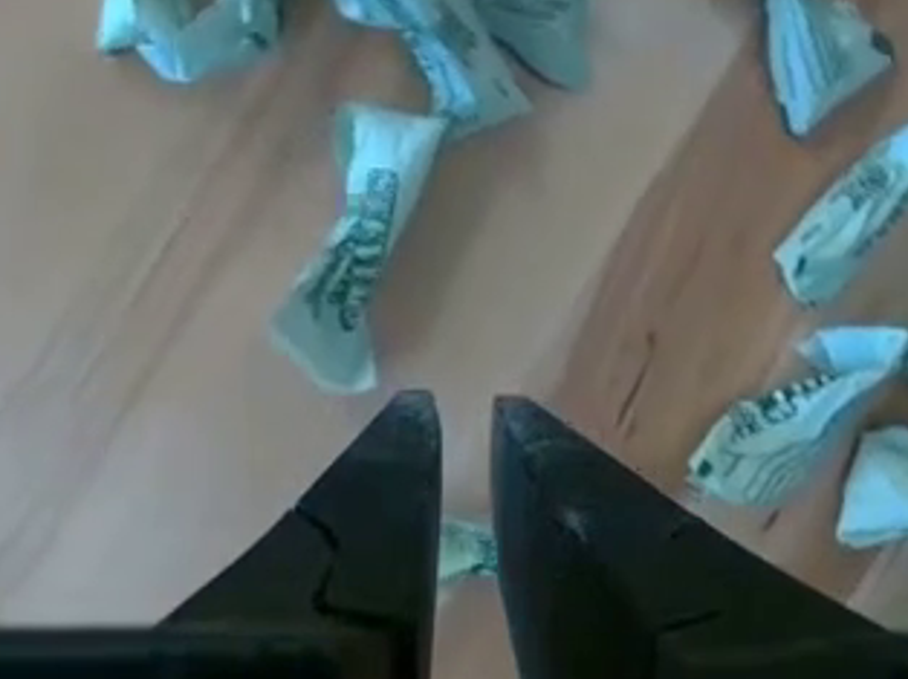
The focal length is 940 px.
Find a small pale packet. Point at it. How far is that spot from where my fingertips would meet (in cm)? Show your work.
Where the fingertips would meet: pixel (475, 449), depth ≈ 11.0 cm
Small pale packet: pixel (386, 148), depth ≈ 18.4 cm
Ahead = object depth - fingertip depth = 18.4 - 11.0 = 7.4 cm
Right of the fingertips ≈ -1.1 cm
Down from the fingertips ≈ -4.6 cm
Total distance = sqrt(ahead^2 + right^2 + down^2) = sqrt(7.4^2 + (-1.1)^2 + (-4.6)^2) = 8.8 cm
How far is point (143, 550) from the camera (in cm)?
19.5
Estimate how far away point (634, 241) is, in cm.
19.8
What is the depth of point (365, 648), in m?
0.048
